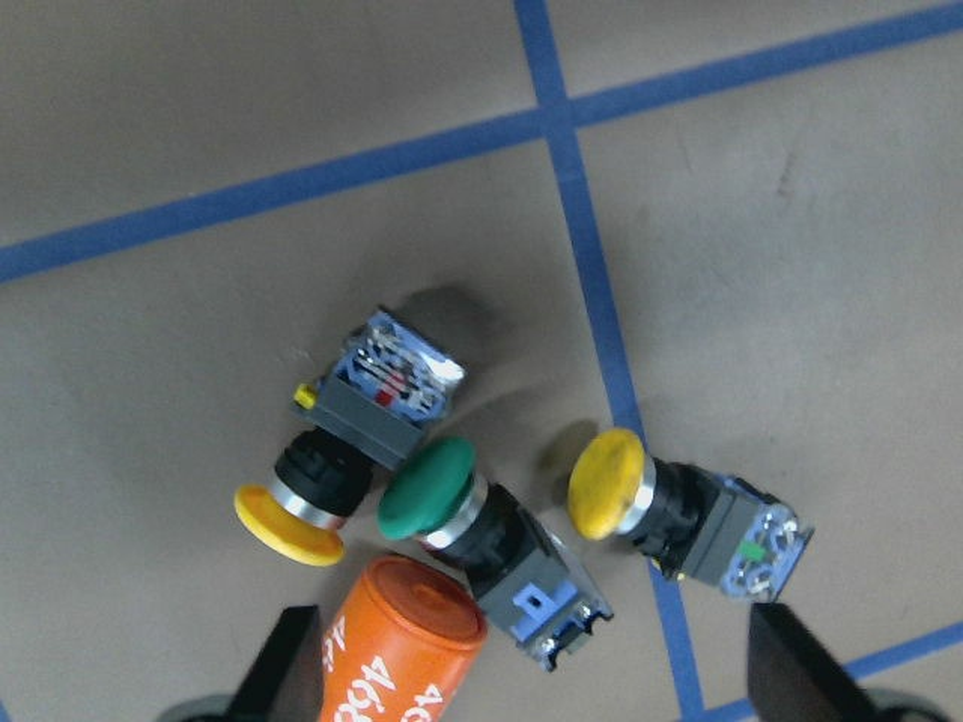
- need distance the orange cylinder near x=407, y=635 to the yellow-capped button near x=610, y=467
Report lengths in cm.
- 8.1 centimetres.
